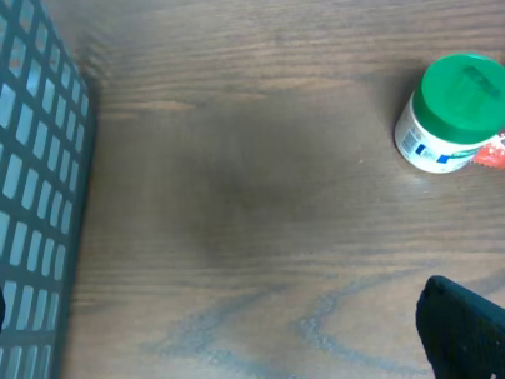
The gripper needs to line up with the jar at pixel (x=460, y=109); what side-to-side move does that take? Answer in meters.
Right 0.172 m
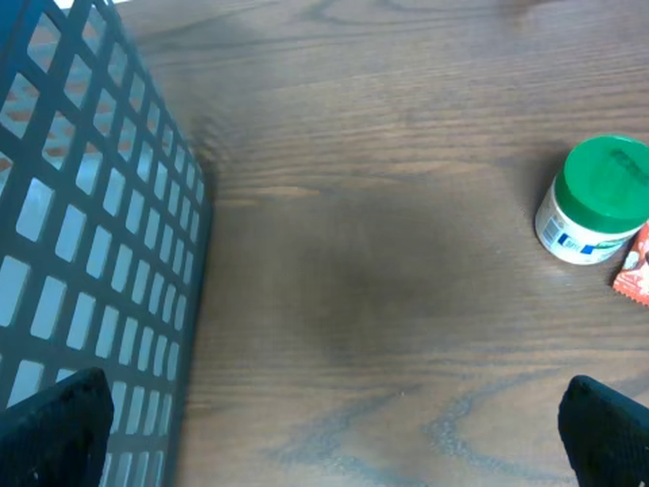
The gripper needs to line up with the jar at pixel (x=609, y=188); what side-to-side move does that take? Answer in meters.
Right 0.175 m
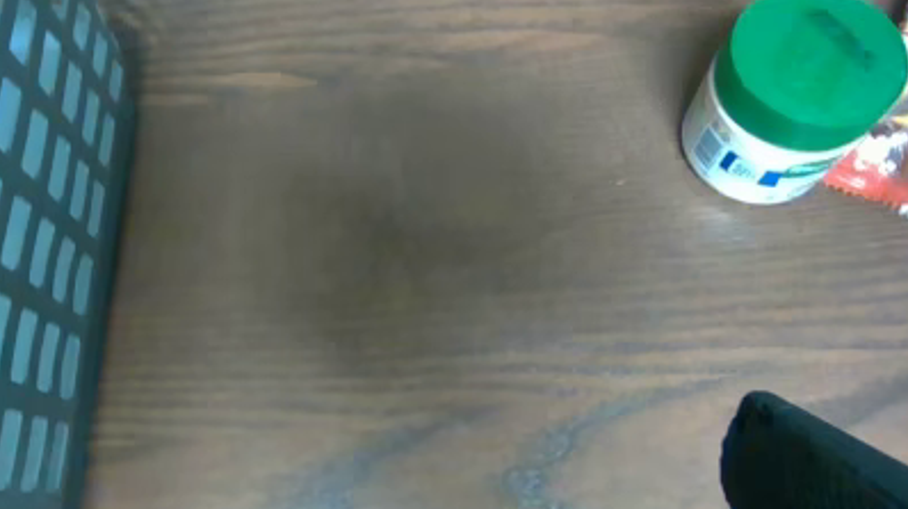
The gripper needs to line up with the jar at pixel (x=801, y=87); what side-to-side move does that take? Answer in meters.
Right 0.172 m
